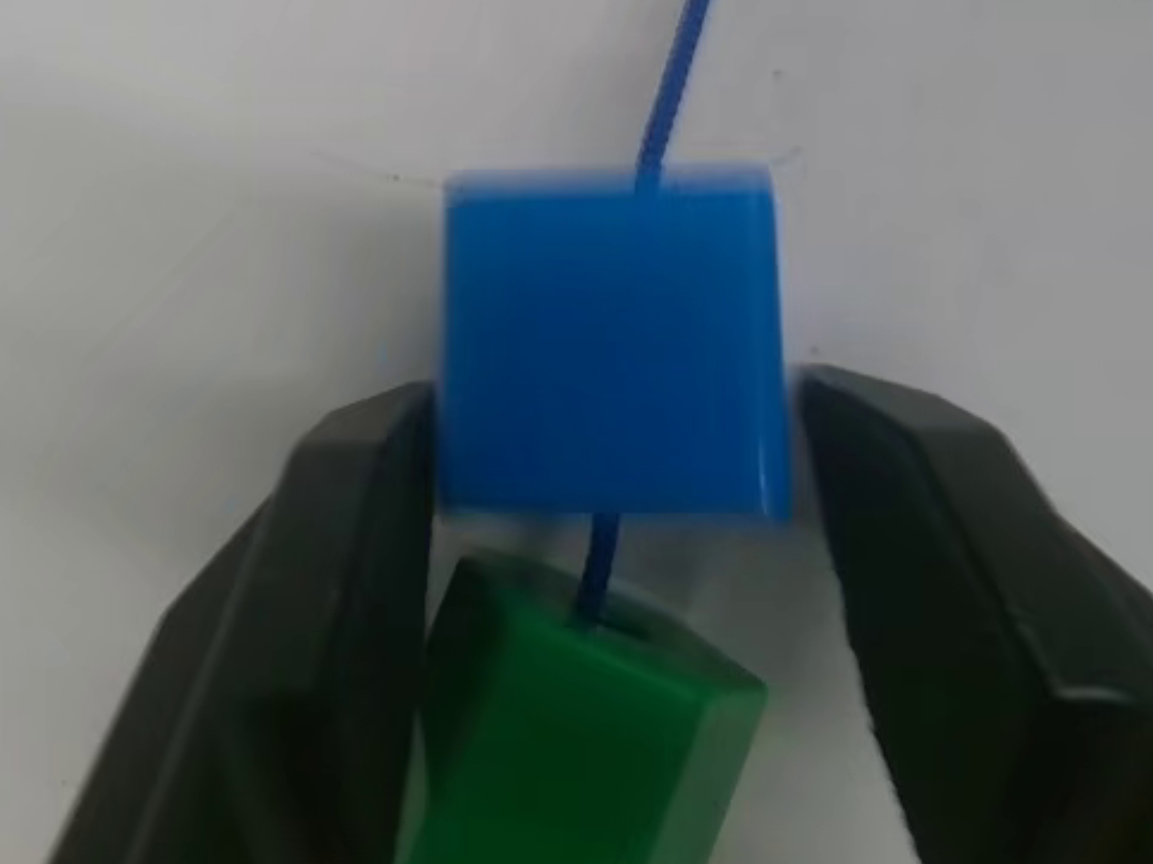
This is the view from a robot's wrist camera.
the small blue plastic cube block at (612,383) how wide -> Roughly 30 millimeters
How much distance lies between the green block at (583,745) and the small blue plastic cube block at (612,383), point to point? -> Roughly 32 millimeters
